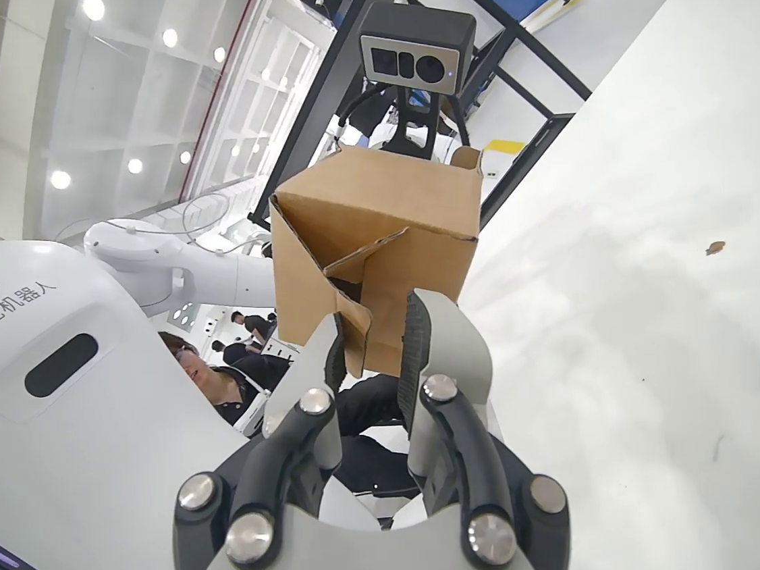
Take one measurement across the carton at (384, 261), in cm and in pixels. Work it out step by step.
True size ≈ 9.1 cm
Edge pixels: (273, 260), (471, 262)
Size in pixels = √((471 − 273)² + (262 − 260)²) = 198 px
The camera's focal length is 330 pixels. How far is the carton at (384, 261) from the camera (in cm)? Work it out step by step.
Depth = focal length × true size / size in pixels = 330 × 9.1 / 198 = 15.2 cm
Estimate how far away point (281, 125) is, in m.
5.072
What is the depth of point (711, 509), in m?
0.174
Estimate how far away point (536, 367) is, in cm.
35.2
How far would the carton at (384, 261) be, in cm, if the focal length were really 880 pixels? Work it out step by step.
Depth = focal length × true size / size in pixels = 880 × 9.1 / 198 = 40.4 cm
